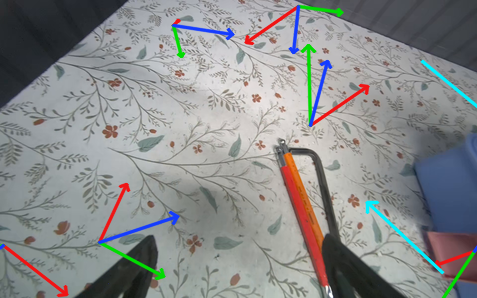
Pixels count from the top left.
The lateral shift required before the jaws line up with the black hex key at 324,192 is 12 centimetres to the right.
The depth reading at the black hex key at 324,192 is 22 centimetres.
